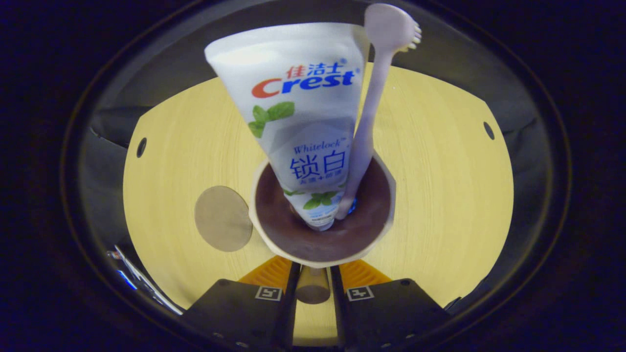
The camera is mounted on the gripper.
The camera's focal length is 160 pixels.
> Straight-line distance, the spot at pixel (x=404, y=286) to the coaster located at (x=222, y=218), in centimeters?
About 18.2 centimetres
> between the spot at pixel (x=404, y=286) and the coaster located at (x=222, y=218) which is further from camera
The coaster located at (x=222, y=218)
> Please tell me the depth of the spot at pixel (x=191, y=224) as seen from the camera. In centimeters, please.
About 15.9 centimetres
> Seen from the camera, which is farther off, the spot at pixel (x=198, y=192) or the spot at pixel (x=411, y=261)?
The spot at pixel (x=198, y=192)
